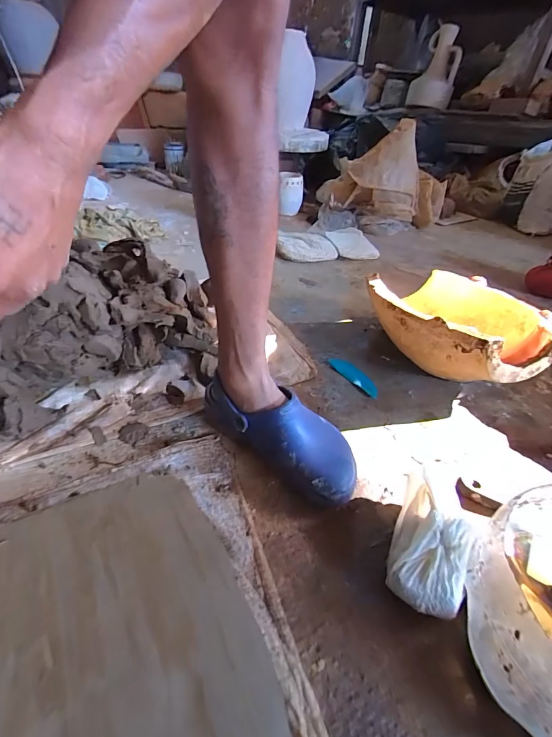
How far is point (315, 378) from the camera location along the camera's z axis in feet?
2.22

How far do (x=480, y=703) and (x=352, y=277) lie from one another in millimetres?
922

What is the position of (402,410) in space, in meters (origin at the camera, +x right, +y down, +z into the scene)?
(0.218, 0.073, 0.618)

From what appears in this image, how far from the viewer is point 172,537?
1.244ft

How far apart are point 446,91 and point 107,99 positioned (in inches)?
101.39

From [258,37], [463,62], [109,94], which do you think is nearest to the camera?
[109,94]

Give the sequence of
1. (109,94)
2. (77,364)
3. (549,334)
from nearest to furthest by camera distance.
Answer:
(109,94), (77,364), (549,334)

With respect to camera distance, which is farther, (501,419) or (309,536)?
(501,419)

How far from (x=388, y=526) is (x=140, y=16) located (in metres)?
0.53

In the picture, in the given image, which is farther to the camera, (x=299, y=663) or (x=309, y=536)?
(x=309, y=536)

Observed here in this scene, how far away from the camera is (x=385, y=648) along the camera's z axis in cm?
36.2

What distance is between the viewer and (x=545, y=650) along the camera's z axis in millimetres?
261

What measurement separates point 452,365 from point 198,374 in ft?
1.43

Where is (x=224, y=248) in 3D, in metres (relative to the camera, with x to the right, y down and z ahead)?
(-0.059, -0.137, 0.412)

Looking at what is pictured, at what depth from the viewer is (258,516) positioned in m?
0.46

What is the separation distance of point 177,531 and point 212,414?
20.2cm

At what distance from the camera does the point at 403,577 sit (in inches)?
14.60

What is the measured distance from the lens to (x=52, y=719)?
10.67 inches

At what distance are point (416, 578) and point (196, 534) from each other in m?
0.23

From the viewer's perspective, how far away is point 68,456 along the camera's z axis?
1.649ft

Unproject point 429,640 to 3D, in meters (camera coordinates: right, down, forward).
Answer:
(0.158, 0.280, 0.369)

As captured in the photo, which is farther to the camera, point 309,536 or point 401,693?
point 309,536

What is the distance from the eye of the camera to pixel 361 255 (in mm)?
1175
